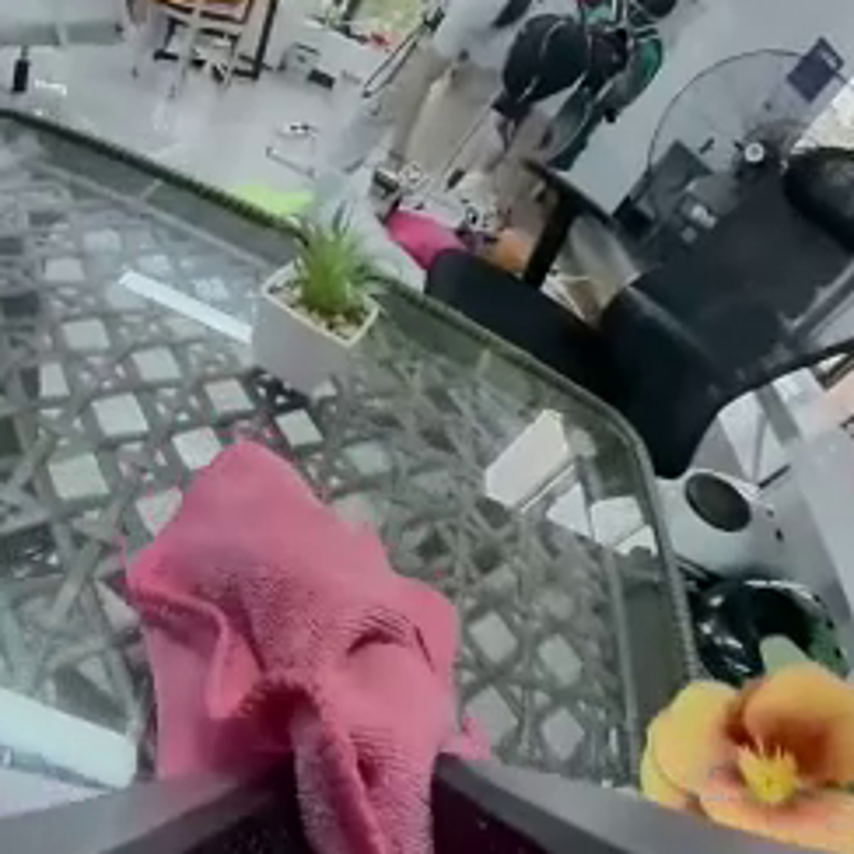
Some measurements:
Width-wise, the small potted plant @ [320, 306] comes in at 5.4 cm.
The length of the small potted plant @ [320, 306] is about 7.9 cm.
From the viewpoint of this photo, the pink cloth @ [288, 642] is 10.5 cm away.
